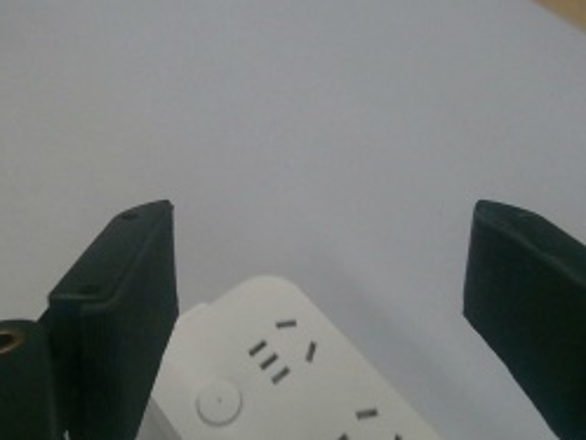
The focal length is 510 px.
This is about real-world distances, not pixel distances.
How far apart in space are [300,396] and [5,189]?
176mm

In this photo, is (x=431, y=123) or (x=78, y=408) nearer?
(x=78, y=408)

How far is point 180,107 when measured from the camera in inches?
11.62

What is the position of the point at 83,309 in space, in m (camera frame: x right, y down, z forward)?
(-0.028, 0.012, 0.066)

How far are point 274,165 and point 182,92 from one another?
77 millimetres

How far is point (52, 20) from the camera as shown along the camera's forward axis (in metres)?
0.325

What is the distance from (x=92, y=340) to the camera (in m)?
0.067

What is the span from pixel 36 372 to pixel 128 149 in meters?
0.227

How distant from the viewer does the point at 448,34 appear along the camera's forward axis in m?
0.379

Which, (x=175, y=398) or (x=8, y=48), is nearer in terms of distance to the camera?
(x=175, y=398)

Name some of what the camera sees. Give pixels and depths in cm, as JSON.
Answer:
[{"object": "white power strip", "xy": [297, 391], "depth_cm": 17.9}]

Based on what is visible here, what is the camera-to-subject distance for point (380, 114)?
31.7 cm

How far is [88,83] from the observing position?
295 mm

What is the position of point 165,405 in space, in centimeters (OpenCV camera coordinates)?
(-4.3, 6.2, 17.0)

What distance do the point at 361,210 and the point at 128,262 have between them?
0.203 m

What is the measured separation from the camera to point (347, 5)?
0.383 m

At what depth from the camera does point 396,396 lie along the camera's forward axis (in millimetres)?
183

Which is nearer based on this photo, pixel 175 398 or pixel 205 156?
pixel 175 398
